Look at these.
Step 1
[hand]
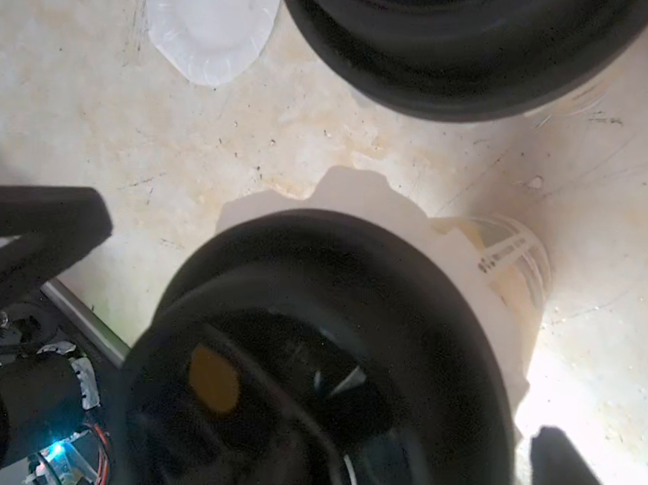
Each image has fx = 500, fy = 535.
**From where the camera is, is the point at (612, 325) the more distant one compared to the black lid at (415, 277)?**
yes

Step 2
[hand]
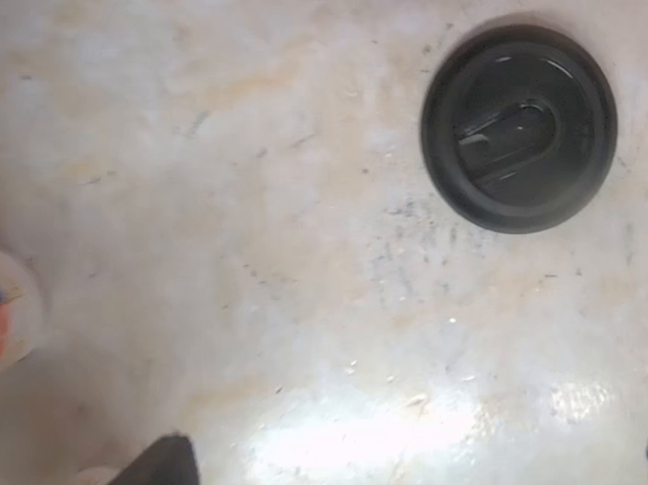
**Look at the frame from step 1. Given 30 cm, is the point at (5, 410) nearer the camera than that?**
no

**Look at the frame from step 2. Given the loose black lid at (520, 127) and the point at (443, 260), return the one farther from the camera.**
the point at (443, 260)

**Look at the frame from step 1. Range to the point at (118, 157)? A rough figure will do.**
40 cm

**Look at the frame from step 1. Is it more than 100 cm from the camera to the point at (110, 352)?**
no

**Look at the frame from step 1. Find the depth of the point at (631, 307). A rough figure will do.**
23 cm

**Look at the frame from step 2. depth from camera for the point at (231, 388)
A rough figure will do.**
28 cm

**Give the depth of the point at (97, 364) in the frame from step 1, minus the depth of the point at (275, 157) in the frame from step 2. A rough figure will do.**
17 cm

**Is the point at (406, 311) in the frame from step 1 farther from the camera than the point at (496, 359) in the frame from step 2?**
no

